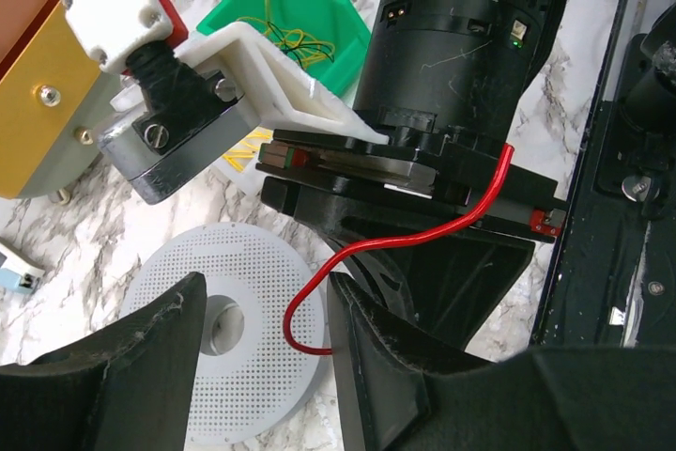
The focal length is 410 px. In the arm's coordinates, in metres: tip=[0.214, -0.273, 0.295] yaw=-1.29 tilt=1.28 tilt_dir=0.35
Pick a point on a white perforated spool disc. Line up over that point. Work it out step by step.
White perforated spool disc: at (258, 381)
Going straight down, the gripper lands at: (342, 358)
Gap right in the image ≈ -0.066 m
Gap up in the image ≈ -0.024 m
Image right, in the arm's axes = (cos(yaw), sin(yaw)) = (cos(-1.29), sin(-1.29)) = (0.277, -0.961)
Image up, in the arm's axes = (-sin(yaw), cos(yaw)) = (0.961, 0.277)
Move = gap right × image right + gap up × image up = -0.066 × (0.277, -0.961) + (-0.024) × (0.961, 0.277) = (-0.041, 0.057) m
New position = tip + move = (0.214, -0.273) + (-0.041, 0.057) = (0.173, -0.216) m
Length of the move = √((-0.041)² + 0.057²) = 0.070 m
Lined up already (within 0.02 m)? 0.070 ≥ 0.02, so no
